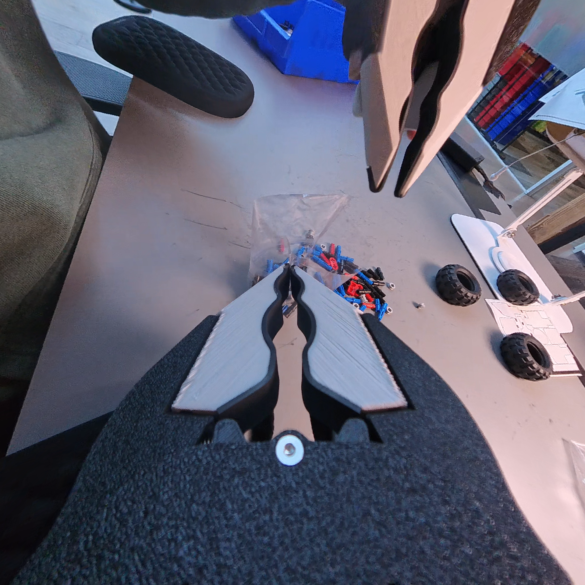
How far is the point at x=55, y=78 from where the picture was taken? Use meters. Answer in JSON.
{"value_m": 0.196}
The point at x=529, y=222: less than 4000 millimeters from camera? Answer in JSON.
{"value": true}
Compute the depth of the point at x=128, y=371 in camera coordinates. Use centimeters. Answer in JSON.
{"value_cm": 15.3}
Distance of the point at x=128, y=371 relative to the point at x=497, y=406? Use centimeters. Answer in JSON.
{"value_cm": 34.0}
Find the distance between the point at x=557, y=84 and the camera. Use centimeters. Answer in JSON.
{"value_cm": 335.0}
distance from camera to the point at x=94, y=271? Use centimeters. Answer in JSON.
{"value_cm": 17.3}
